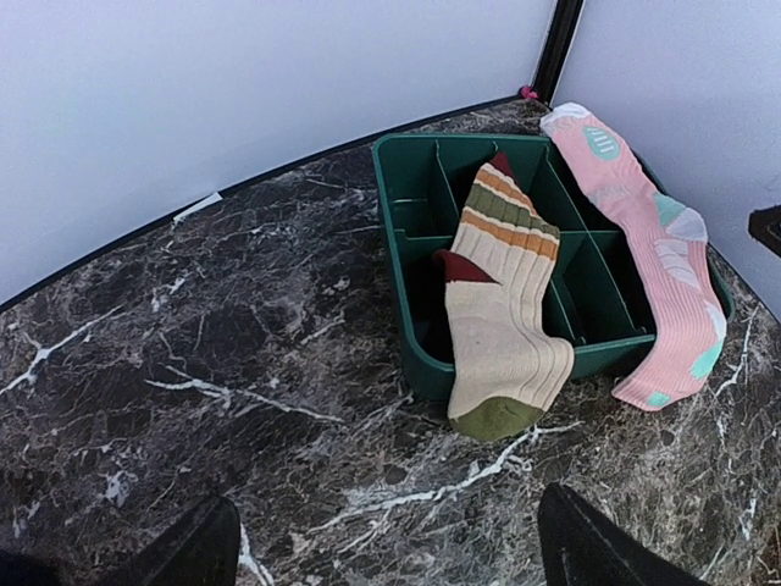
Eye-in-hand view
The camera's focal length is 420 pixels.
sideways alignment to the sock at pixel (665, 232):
Right: 10.5 inches
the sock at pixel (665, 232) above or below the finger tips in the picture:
Above
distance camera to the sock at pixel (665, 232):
13.0 inches
